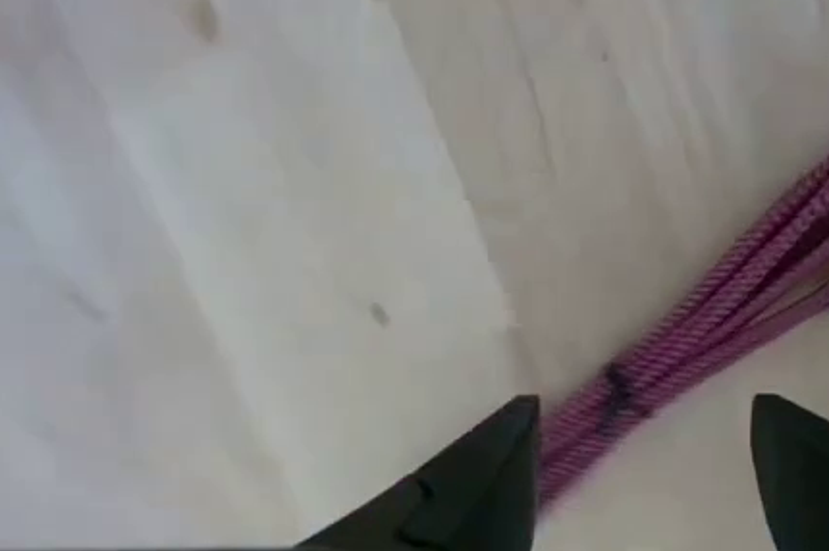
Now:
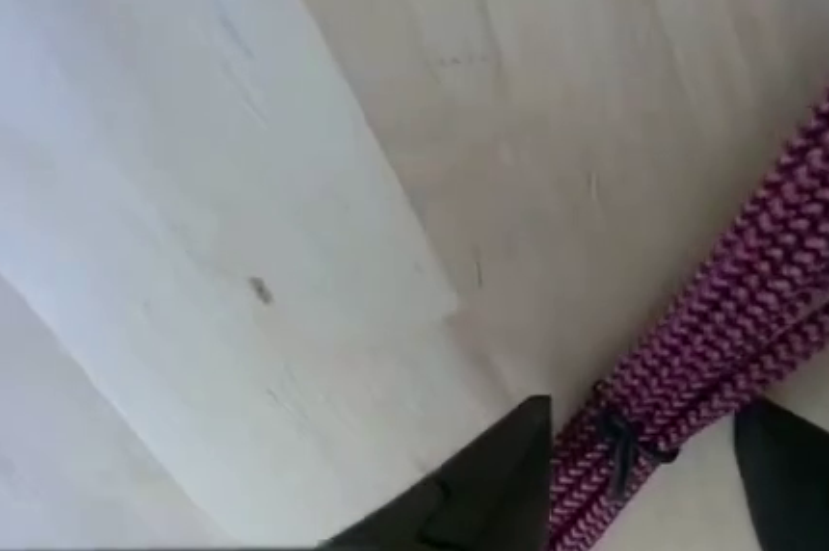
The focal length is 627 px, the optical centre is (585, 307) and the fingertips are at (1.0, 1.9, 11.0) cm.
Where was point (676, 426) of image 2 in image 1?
[656, 392]
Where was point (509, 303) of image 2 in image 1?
[547, 318]
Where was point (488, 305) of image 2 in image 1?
[534, 319]
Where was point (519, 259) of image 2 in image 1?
[556, 289]
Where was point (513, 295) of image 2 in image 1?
[550, 312]
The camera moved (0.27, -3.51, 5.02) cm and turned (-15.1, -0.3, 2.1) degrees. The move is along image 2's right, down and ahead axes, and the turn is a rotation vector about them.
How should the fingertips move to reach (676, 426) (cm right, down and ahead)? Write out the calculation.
Match in image 1: (656, 392)
Lens distortion: small
With the camera's turn undone = (656, 392) rotated by (15.1, 0.3, -2.1) degrees = (659, 223)
Parallax in y = 223 - 426 = -203 px
Pixels from centre = 223 - 307 = -84 px
Depth = (focal length * move down - pixels from centre * move ahead) / parallax = (627 * (-3.51) - (-84) * 5.02) / (-203) = (-2200.77 - (-421.68)) / (-203) = -1779.09 / (-203) = 8.8 cm
Right of the camera = (x - centre x) * depth / focal length = (676 - 585) * 8.8 / 627 = 1.3 cm
Down from the camera = (y - centre y) * depth / focal length = (426 - 307) * 8.8 / 627 = 1.7 cm
Offset = (right, down, depth) - fingertips = (1.3, 1.7, 8.8) - (1.0, 1.9, 11.0) = (0.3, -0.2, -2.2) cm
If I closed now, would that point be between the fingertips? yes
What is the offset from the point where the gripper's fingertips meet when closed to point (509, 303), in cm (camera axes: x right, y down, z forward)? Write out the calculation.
Match in image 1: (547, 318)
Lens distortion: small
With the camera's turn undone = (547, 318) rotated by (15.1, 0.3, -2.1) degrees = (547, 151)
Parallax in y = 151 - 303 = -152 px
Pixels from centre = 151 - 307 = -156 px
Depth = (focal length * move down - pixels from centre * move ahead) / parallax = (627 * (-3.51) - (-156) * 5.02) / (-152) = (-2200.77 - (-783.12)) / (-152) = -1417.65 / (-152) = 9.3 cm
Right of the camera = (x - centre x) * depth / focal length = (509 - 585) * 9.3 / 627 = -1.1 cm
Down from the camera = (y - centre y) * depth / focal length = (303 - 307) * 9.3 / 627 = -0.1 cm
Offset = (right, down, depth) - fingertips = (-1.1, -0.1, 9.3) - (1.0, 1.9, 11.0) = (-2.1, -2.0, -1.7) cm
If I closed now, would that point be between the fingertips? no
